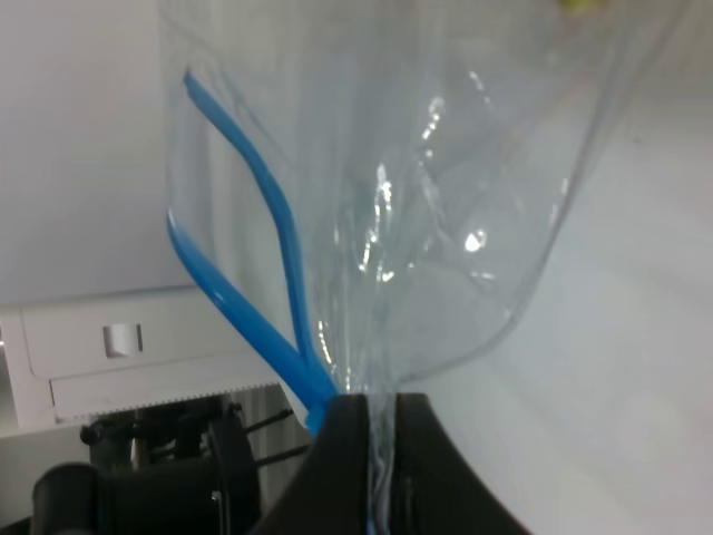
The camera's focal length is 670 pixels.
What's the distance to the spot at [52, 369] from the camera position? around 1494 millimeters
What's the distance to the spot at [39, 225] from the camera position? around 877 millimeters
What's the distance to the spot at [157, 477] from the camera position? around 554 millimeters
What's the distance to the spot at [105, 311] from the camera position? around 1459 millimeters
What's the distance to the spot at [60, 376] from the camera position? around 1507 millimeters
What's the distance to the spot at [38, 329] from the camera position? around 1436 millimeters
